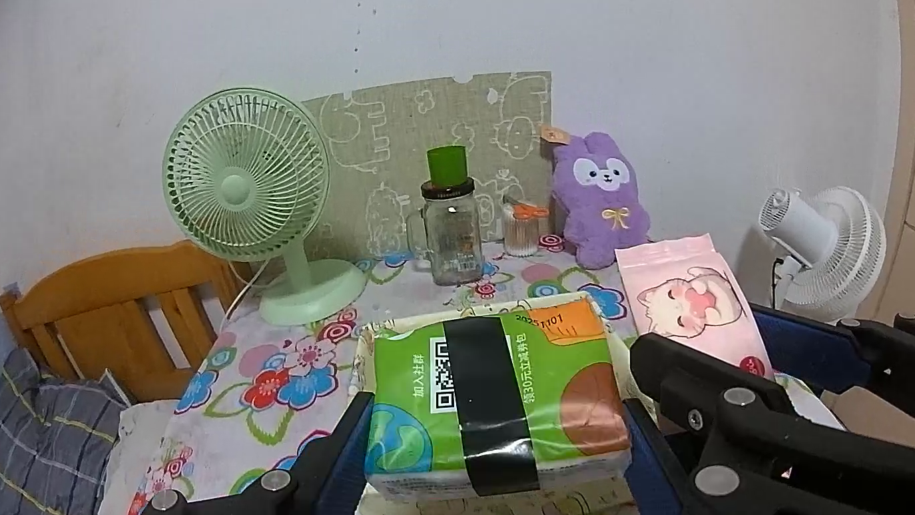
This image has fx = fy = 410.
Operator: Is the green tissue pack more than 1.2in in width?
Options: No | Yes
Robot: Yes
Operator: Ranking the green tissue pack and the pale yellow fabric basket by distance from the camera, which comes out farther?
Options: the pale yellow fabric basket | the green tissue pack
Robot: the pale yellow fabric basket
